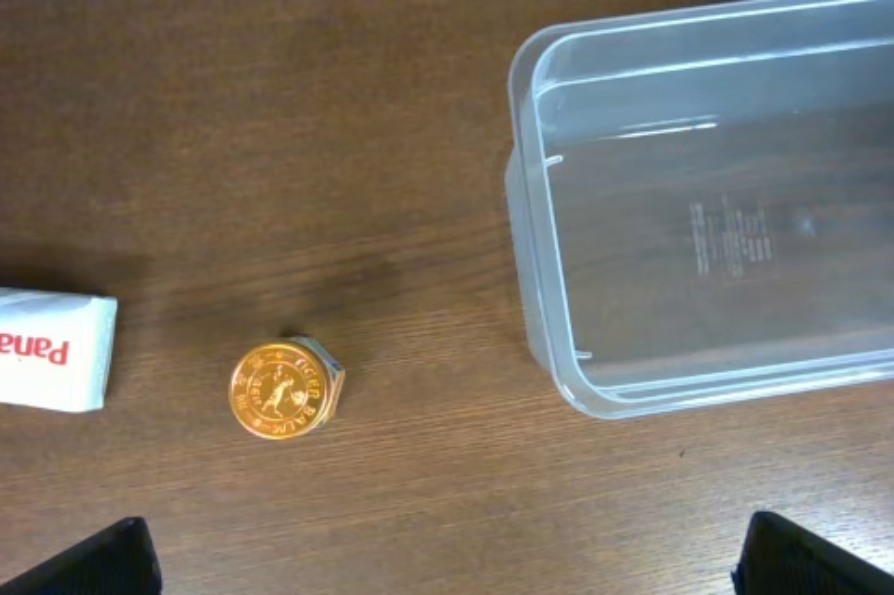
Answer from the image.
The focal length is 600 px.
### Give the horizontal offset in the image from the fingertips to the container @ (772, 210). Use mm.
right 161

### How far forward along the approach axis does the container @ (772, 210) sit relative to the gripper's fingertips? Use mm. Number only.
231

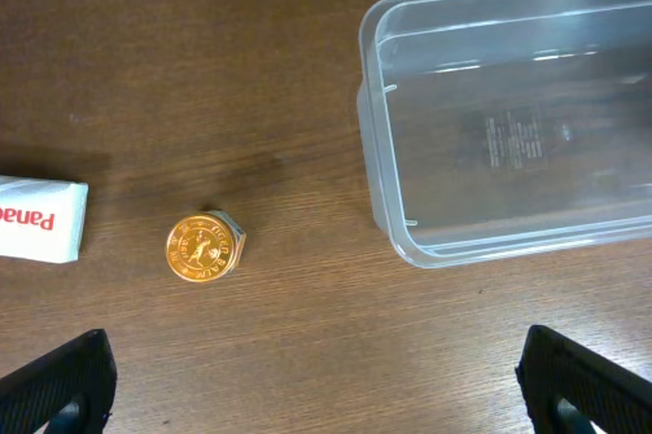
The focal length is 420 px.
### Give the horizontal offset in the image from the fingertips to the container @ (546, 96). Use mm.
right 165

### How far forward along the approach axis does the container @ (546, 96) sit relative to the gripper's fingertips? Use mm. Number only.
240

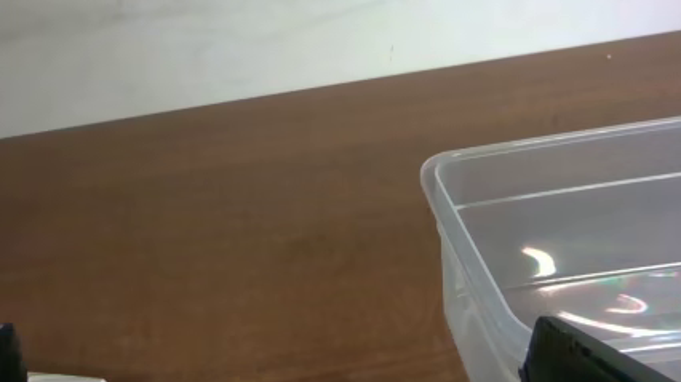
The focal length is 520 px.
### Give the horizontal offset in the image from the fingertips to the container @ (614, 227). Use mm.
right 193

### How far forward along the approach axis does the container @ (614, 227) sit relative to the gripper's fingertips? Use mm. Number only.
181

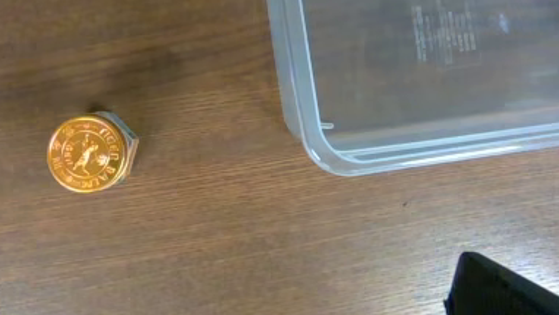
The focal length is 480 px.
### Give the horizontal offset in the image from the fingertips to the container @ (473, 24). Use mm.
right 159

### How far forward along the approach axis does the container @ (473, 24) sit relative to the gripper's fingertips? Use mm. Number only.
227

